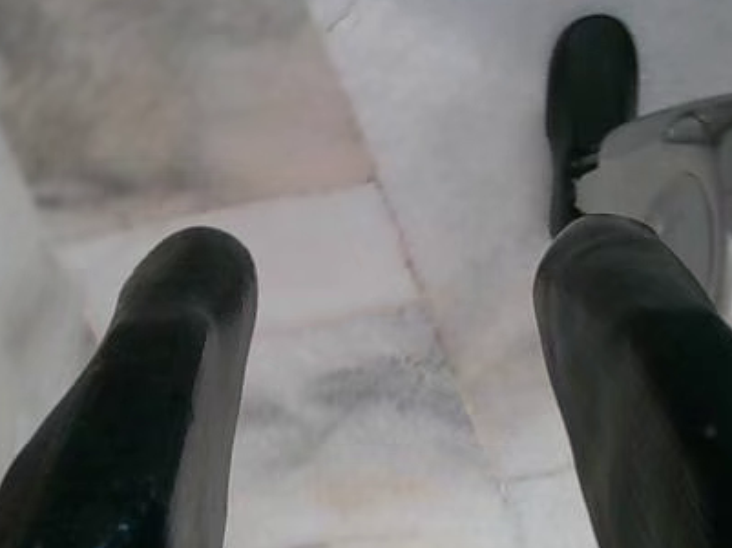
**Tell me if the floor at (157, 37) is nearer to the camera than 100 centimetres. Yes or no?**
yes

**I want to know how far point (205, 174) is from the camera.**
59.5 centimetres

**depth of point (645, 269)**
8.2 centimetres

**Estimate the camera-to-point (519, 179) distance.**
58.6 centimetres

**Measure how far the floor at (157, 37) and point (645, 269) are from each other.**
55.9 centimetres

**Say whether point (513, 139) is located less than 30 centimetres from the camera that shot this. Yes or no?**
no

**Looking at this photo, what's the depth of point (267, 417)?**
65.2 centimetres

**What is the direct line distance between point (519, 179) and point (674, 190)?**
30.7 centimetres

